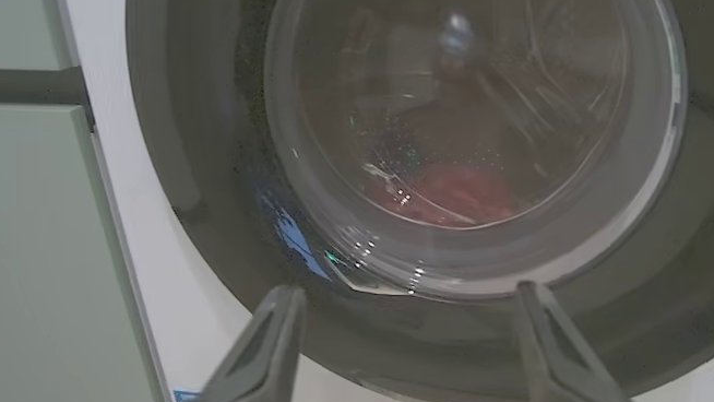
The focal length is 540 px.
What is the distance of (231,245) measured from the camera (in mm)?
475

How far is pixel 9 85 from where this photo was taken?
1.588ft

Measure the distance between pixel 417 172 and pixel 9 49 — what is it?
34.2 centimetres

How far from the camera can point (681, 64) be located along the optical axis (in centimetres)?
34.9

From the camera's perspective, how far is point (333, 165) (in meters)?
0.482

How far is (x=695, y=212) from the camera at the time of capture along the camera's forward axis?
376 mm

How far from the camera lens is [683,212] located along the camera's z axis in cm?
38.1

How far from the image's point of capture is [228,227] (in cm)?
47.0

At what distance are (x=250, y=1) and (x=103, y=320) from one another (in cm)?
38.2

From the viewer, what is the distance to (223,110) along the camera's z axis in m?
0.437

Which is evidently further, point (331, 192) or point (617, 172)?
point (331, 192)

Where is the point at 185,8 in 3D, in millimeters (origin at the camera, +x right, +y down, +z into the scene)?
(-118, -133, 395)

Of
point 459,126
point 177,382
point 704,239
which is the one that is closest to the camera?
point 704,239

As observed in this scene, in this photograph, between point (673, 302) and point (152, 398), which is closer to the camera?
point (673, 302)

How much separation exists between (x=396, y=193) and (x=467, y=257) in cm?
8.7

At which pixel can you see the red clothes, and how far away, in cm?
(448,191), 47.6 cm

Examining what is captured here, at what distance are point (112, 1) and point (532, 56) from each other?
0.315m

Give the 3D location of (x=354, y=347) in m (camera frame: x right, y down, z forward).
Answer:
(-0.003, 0.135, 0.489)
